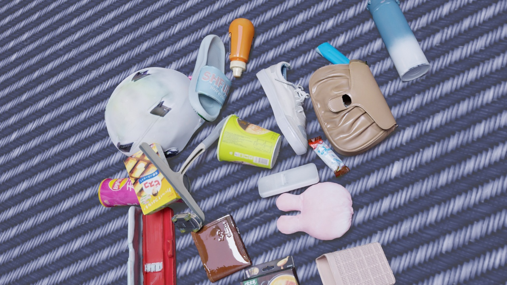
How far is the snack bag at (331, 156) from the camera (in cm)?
79.6
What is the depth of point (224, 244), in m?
0.79
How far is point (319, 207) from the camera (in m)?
0.73
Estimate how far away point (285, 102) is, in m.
0.78
